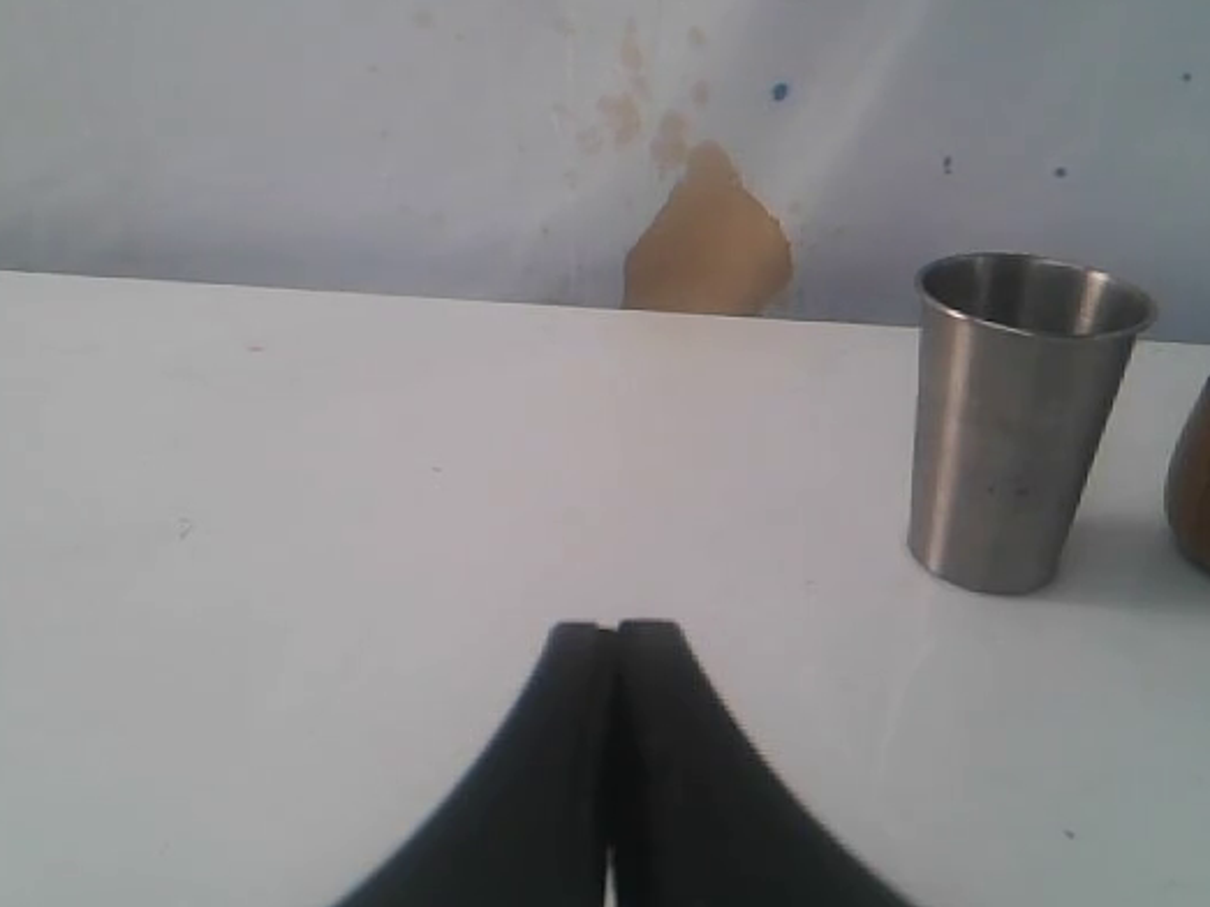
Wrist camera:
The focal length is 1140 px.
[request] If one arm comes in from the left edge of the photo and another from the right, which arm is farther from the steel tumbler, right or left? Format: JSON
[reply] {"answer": "left"}
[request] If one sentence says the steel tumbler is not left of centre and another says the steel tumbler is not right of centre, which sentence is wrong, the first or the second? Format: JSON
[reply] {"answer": "the second"}
